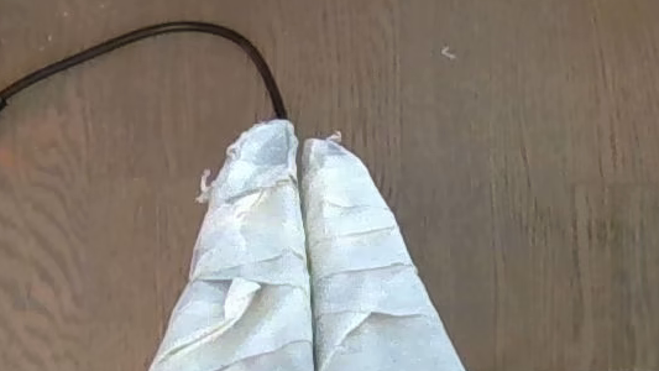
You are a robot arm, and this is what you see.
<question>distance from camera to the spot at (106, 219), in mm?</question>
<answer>685 millimetres</answer>
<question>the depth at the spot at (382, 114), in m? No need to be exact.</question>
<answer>0.72 metres</answer>
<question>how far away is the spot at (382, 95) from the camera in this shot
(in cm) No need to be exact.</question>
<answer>73 centimetres</answer>
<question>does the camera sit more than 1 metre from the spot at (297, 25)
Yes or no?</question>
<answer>no</answer>
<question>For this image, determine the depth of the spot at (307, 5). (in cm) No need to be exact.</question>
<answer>74 centimetres</answer>
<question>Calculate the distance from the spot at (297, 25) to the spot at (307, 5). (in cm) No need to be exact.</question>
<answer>2 centimetres</answer>
